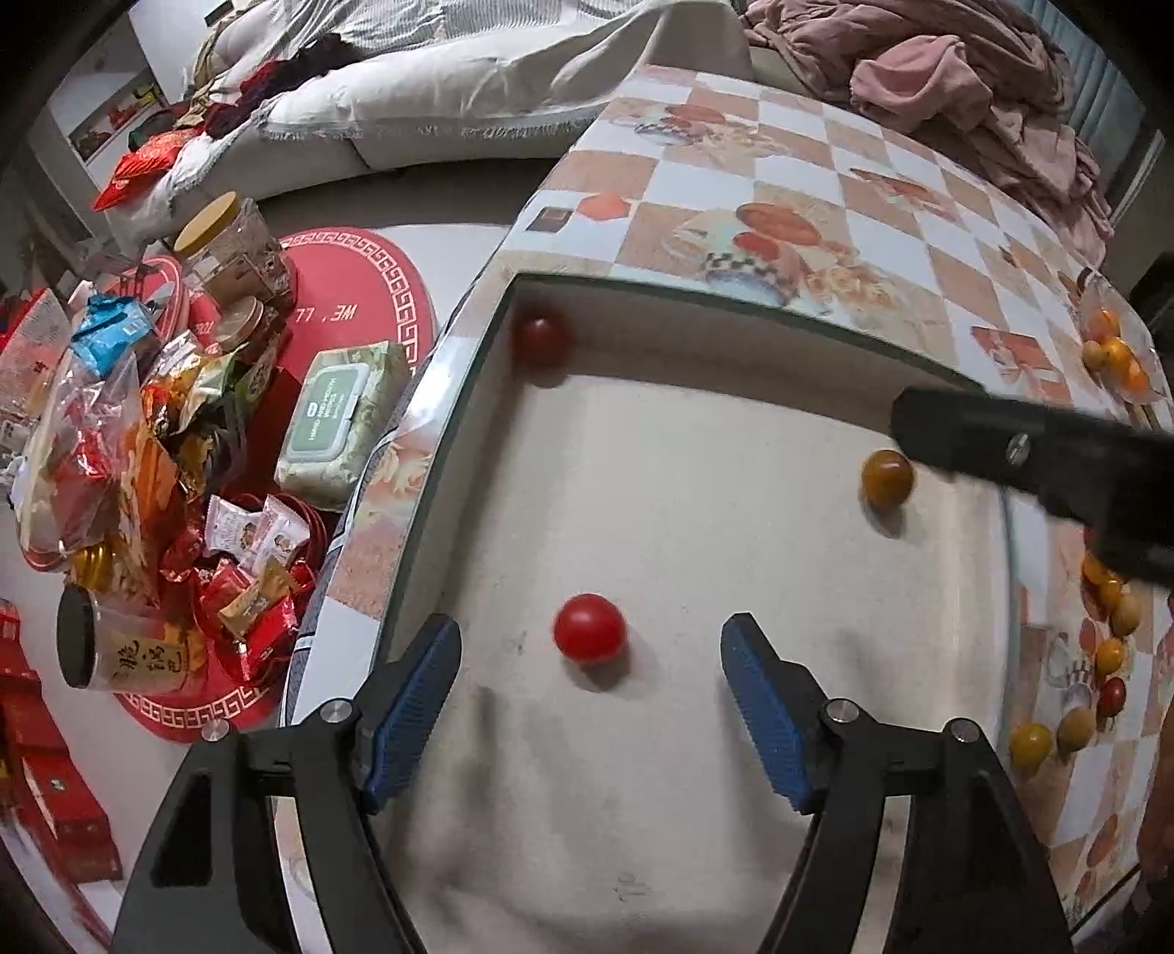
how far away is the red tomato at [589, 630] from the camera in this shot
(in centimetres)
12.5 centimetres

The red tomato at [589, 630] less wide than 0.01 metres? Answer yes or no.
no

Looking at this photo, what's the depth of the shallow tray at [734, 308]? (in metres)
0.153 metres

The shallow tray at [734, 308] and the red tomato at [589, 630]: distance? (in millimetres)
125 millimetres

